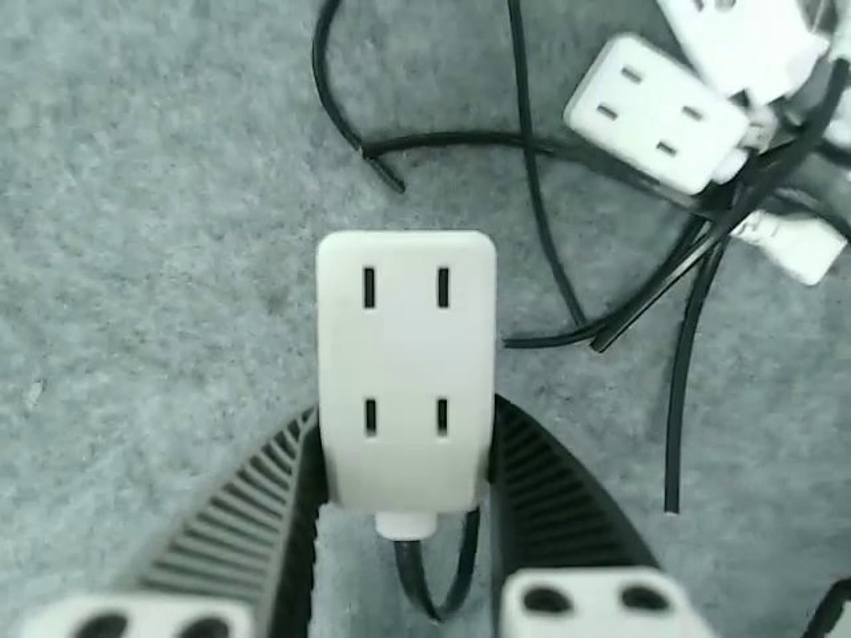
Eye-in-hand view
Q: how long the plug seen at (406, 299) in real life
Measure in cm.
A: 6.0 cm
Q: How wide is the plug seen at (406, 299) from the gripper's point of view, in cm?
A: 3.2 cm
Q: Can you tell how far the plug seen at (406, 299) is from the camera, in cm?
A: 10.7 cm
